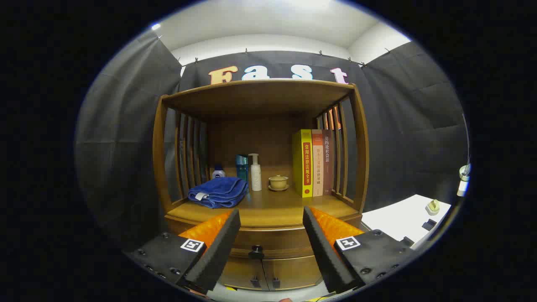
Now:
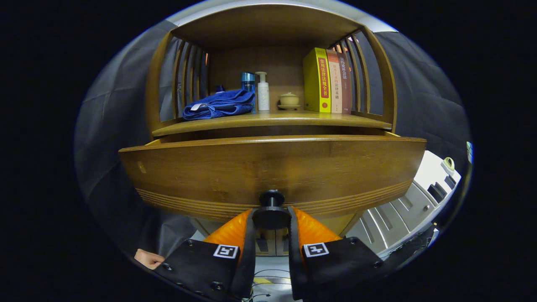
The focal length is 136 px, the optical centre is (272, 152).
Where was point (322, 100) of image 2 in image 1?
[305, 187]
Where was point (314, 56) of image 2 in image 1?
[300, 140]
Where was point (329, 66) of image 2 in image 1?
[313, 150]
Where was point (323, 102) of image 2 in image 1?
[306, 188]
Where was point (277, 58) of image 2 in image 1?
[268, 134]
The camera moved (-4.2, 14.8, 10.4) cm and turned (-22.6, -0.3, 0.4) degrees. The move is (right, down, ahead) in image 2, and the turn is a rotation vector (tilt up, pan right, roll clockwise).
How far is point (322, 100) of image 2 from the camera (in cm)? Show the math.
In image 1: (305, 187)
Lens distortion: too large to triangulate
Estimated depth ~ 39.1 cm
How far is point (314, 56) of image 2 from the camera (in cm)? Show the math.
In image 1: (300, 140)
Lens distortion: too large to triangulate
Estimated depth ~ 33.7 cm
